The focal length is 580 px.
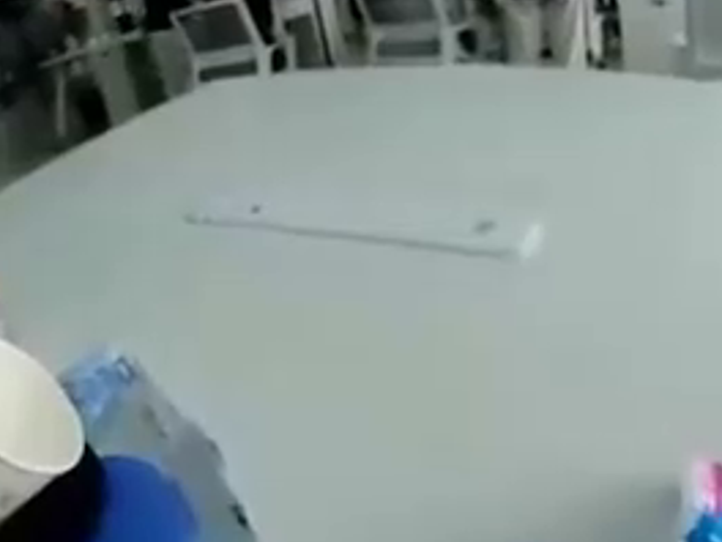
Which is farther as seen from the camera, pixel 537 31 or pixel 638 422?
pixel 537 31

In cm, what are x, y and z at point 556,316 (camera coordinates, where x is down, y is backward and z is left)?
(2.4, -32.0, -11.3)

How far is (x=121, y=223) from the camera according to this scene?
0.530 metres

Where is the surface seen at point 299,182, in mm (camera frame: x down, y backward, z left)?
(-85, -545, 57)

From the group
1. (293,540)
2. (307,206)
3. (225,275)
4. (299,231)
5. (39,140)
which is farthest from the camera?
(39,140)

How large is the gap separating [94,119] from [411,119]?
4.268 meters

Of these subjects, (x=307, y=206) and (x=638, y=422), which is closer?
(x=638, y=422)

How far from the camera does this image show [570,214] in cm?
42.3

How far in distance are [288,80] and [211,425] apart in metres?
0.846

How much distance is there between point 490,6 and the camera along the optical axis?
2724mm

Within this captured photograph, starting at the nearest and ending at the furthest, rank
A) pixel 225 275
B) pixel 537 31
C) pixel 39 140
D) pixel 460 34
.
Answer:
pixel 225 275 → pixel 537 31 → pixel 460 34 → pixel 39 140

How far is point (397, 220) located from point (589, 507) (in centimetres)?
28.1

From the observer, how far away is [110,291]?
411 mm

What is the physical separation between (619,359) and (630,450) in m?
0.062

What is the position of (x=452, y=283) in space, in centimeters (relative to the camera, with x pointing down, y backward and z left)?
(0.7, -36.2, -5.8)

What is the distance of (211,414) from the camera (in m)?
0.281

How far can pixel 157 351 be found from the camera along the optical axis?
1.099 feet

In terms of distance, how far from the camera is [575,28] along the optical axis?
232.1 cm

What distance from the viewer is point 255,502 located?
23.0cm

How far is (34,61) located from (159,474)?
5170 mm

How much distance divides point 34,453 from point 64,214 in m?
0.469

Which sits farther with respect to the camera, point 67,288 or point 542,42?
point 542,42

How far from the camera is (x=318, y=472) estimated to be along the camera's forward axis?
242 mm
